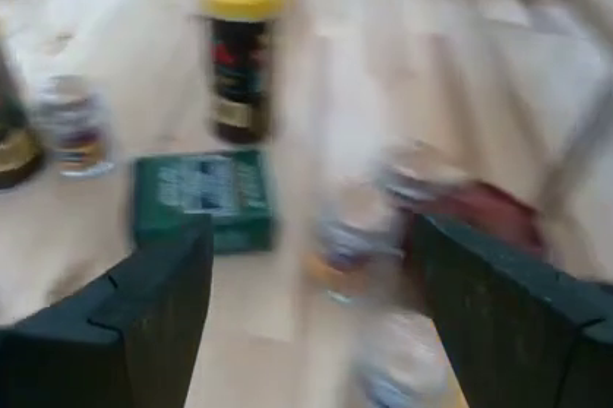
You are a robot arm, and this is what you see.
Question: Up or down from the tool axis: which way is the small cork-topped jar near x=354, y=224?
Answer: It's down.

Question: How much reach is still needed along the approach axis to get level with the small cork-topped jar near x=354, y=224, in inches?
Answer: Close to 3.9 in.

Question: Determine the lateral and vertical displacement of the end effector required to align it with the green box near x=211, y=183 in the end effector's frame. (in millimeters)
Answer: Go 44 mm to the left and 51 mm down.

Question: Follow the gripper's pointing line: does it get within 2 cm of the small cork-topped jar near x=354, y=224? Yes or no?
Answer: No.

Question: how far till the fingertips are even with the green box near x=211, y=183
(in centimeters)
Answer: 14.9 cm ahead.

